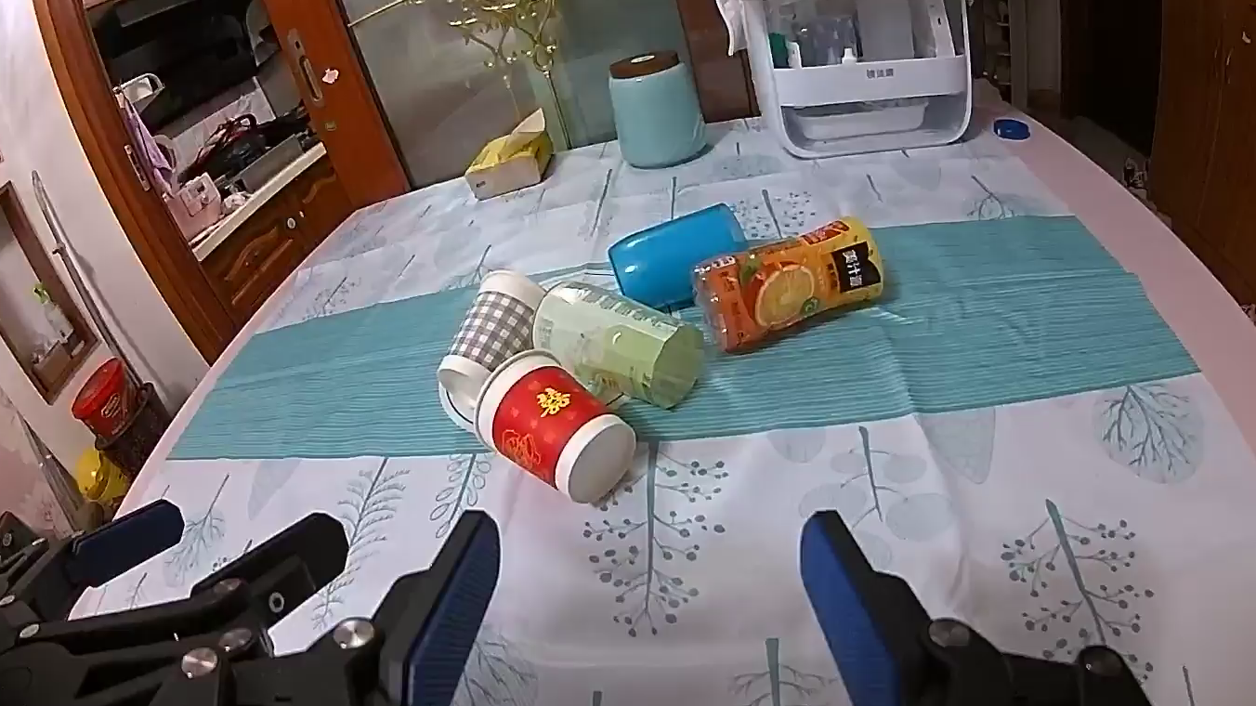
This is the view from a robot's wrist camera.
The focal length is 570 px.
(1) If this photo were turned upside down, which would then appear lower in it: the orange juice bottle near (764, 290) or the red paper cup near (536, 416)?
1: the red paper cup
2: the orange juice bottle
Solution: 2
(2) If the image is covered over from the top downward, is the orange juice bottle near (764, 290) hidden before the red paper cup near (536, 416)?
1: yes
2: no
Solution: 1
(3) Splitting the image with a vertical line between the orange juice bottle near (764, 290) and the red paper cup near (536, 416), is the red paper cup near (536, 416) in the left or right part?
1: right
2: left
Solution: 2
